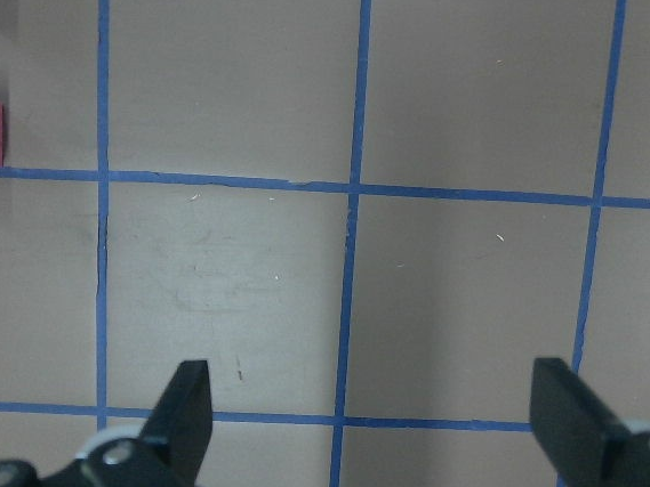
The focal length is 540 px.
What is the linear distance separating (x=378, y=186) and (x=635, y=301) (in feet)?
0.947

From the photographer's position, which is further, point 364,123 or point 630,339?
point 630,339

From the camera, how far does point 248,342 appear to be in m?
0.536

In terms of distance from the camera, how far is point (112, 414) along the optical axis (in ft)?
1.781

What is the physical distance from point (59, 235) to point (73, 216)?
0.024 m

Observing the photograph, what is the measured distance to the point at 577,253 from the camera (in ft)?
1.742

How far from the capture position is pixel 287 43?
499mm

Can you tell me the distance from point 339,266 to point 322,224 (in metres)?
0.045

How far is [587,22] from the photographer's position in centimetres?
50.2

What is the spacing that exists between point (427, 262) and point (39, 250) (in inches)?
14.90

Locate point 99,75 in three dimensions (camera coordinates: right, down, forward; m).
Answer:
(-0.210, -0.157, 0.500)

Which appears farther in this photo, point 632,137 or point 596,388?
point 596,388

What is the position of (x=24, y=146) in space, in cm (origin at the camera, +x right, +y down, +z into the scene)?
(-28.4, -9.2, 50.7)

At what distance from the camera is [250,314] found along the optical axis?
0.532m

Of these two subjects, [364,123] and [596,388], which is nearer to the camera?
[364,123]

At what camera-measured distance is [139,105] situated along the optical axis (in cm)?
50.4

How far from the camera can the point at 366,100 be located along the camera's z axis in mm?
507

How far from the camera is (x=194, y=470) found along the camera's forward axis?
128 millimetres

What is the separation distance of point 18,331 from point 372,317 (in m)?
0.350

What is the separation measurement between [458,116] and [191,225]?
27.8cm

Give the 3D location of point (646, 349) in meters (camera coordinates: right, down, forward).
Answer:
(0.331, 0.110, 0.546)
